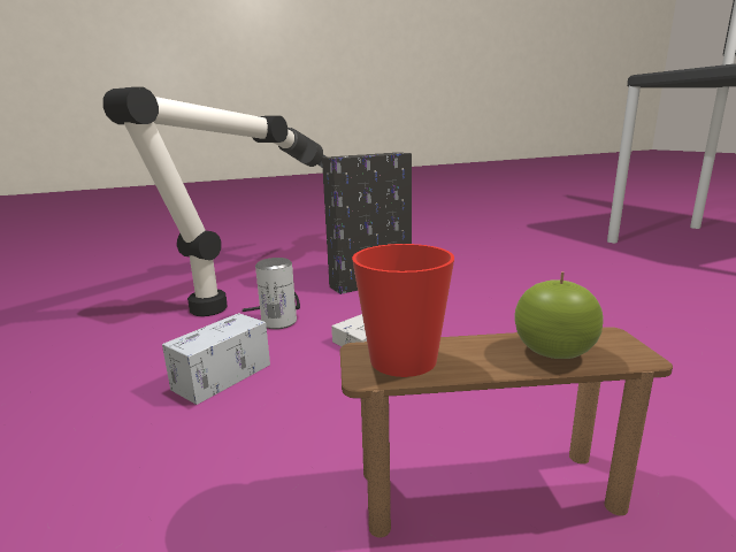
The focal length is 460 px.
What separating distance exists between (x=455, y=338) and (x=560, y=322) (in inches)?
4.27

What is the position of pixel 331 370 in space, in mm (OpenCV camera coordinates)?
(-56, 146, 711)

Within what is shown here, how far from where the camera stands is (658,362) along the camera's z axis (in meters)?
0.40

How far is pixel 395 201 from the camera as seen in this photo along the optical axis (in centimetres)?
103.2

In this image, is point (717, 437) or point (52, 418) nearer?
point (717, 437)

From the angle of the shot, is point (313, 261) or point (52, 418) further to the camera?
point (313, 261)

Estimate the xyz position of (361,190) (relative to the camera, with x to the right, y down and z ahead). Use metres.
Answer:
(-0.013, -0.182, 0.982)

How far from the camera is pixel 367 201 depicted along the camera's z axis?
99.7cm

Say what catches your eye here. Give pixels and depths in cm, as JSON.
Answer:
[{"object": "box", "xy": [365, 208], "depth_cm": 99.8}, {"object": "cup", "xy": [403, 305], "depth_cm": 36.3}, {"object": "can", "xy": [276, 292], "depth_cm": 83.3}]

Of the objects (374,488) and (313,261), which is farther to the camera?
(313,261)

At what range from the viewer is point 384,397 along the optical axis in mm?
379

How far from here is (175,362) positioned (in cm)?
63.7

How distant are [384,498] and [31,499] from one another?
37.1 cm

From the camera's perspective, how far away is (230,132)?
3.025 ft

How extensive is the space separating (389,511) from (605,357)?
0.787 feet

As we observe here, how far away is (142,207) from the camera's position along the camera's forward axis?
2.22 m

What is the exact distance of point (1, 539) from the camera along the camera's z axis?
0.43m

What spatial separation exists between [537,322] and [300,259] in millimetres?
970
